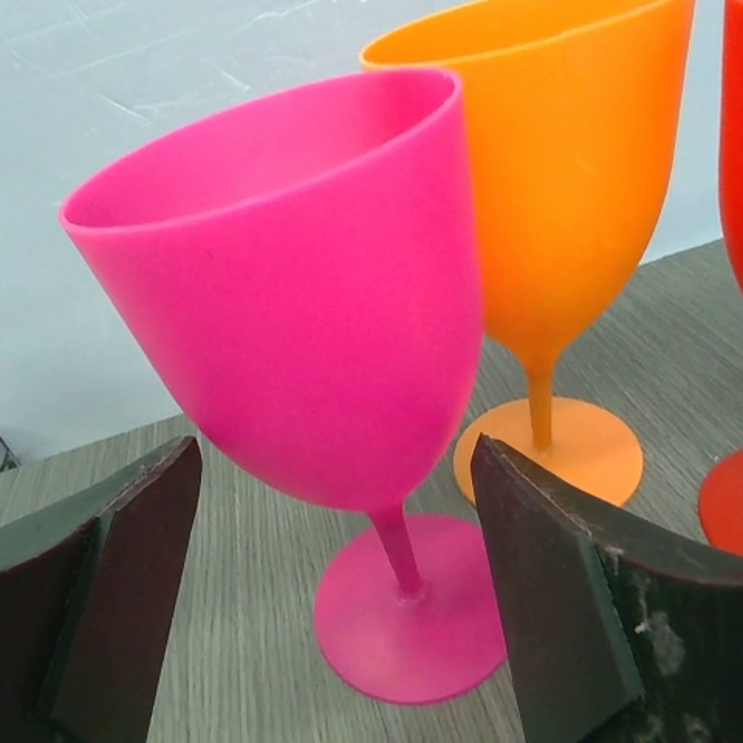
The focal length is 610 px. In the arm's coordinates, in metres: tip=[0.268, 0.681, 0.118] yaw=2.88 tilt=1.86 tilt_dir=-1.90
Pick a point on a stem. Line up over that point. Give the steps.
Stem: at (390, 522)
Spot straight below the gripper: (398, 661)
Offset right in the picture ≈ 0.008 m
Offset up in the picture ≈ 0.004 m
Picture right, in the arm's axes = (cos(yaw), sin(yaw)) = (cos(2.88), sin(2.88)) = (-0.966, 0.259)
Picture up, in the arm's axes = (-sin(yaw), cos(yaw)) = (-0.259, -0.966)
Move = offset right · picture right + offset up · picture up = 0.008 · (-0.966, 0.259) + 0.004 · (-0.259, -0.966) = (-0.009, -0.002) m
Goal = tip + move = (0.268, 0.681) + (-0.009, -0.002) = (0.259, 0.679) m
Distance to move = √((-0.009)² + (-0.002)²) = 0.009 m
Already lined up (within 0.02 m)? 0.009 < 0.02, so yes
